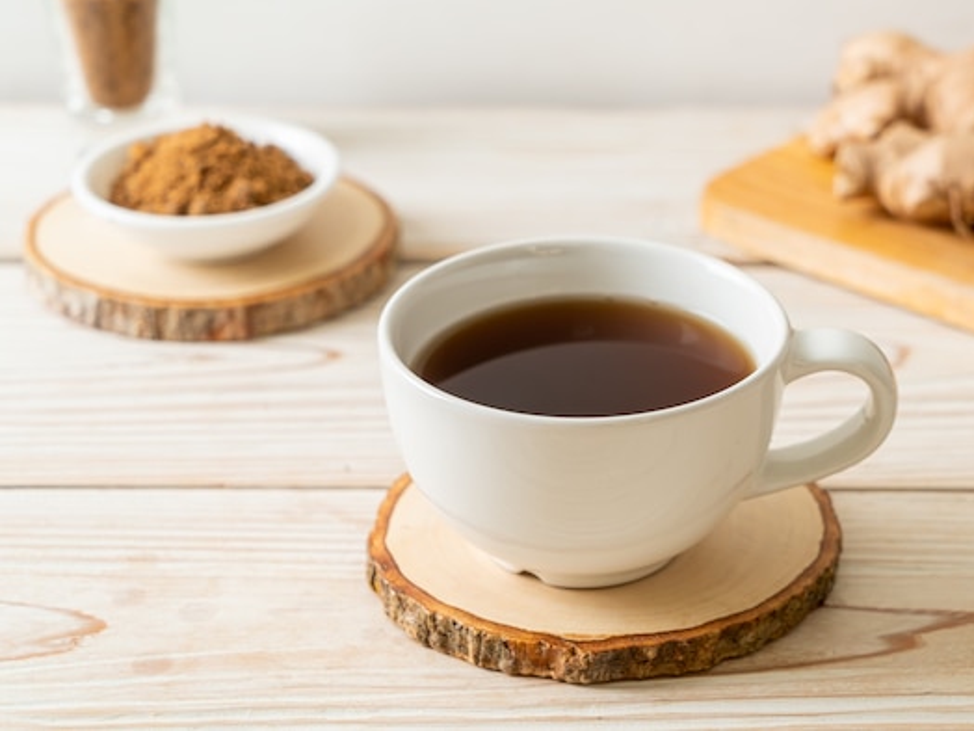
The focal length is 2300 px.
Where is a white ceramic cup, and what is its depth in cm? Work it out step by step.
Position in the image: (616, 458)
Endpoints: (393, 417), (895, 410)
Span in pixels = √((895 - 393)² + (417 - 410)²) = 502 px
True span ≈ 11.8 cm
Depth = focal length · true span / span in pixels = 2300 · 11.8 / 502 = 54.1 cm
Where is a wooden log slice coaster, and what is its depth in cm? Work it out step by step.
Position in the image: (606, 620)
Endpoints: (383, 601), (829, 586)
Span in pixels = √((829 - 383)² + (601 - 586)²) = 446 px
True span ≈ 10.9 cm
Depth = focal length · true span / span in pixels = 2300 · 10.9 / 446 = 56.2 cm
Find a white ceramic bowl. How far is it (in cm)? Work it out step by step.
Position in the image: (220, 224)
Endpoints: (77, 199), (333, 185)
Span in pixels = √((333 - 77)² + (199 - 185)²) = 256 px
True span ≈ 8.0 cm
Depth = focal length · true span / span in pixels = 2300 · 8.0 / 256 = 71.9 cm
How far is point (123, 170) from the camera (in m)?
0.74
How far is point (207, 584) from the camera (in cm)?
57.8
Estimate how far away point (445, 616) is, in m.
0.55
